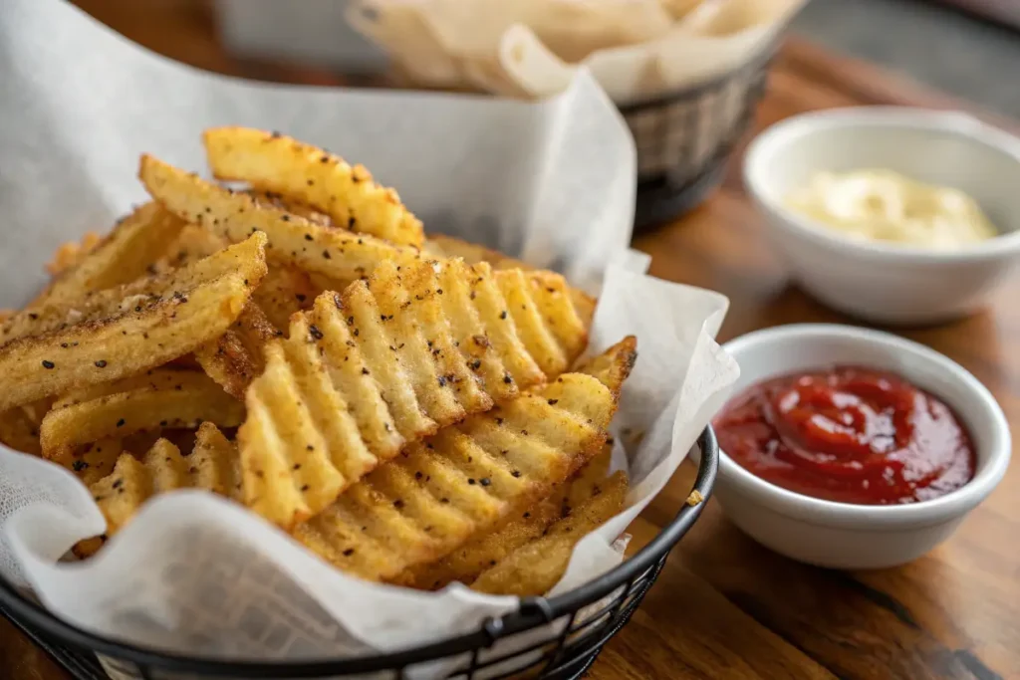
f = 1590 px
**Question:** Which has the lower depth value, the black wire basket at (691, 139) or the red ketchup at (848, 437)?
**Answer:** The red ketchup.

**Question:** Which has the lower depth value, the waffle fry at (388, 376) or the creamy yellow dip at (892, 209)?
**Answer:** The waffle fry.

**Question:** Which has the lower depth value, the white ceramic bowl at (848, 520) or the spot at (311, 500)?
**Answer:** The spot at (311, 500).

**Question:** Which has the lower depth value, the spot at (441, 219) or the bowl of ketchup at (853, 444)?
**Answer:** The bowl of ketchup at (853, 444).

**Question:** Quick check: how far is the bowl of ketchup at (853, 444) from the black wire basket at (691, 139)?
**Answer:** Roughly 15.8 cm.

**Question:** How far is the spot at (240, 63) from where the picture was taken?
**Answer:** Roughly 67.0 cm.

